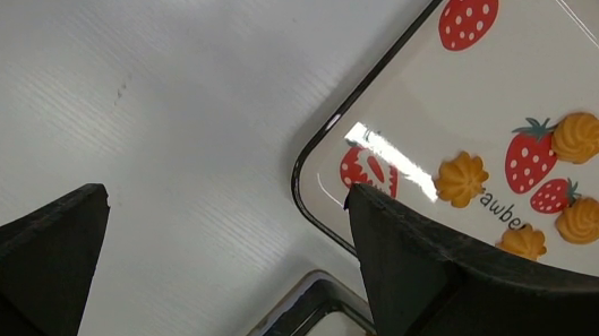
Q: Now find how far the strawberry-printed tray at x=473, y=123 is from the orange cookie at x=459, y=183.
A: around 5.0 centimeters
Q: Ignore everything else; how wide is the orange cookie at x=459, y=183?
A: around 4.4 centimeters
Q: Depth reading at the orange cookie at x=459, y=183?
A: around 35.7 centimeters
